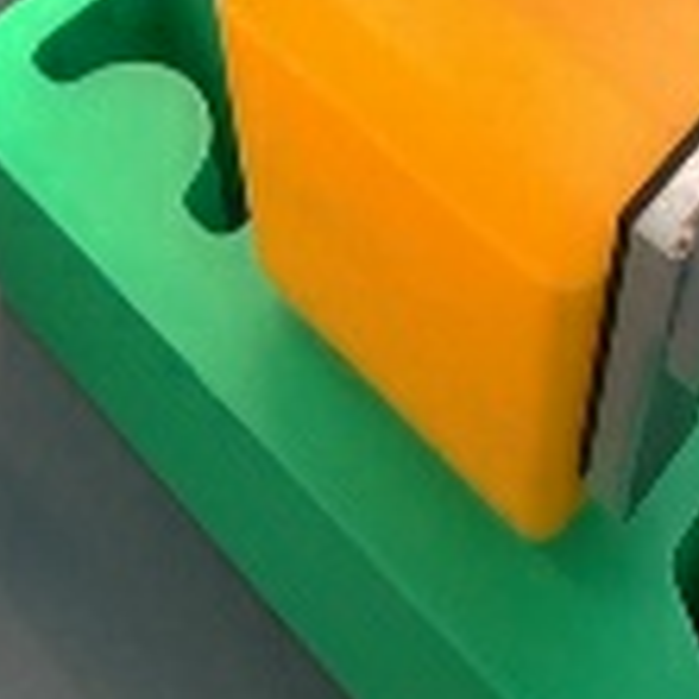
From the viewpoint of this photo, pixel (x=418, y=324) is 12.9 cm away.
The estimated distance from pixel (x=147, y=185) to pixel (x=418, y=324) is 7.7 cm.
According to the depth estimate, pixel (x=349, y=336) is 14.6 cm from the camera.
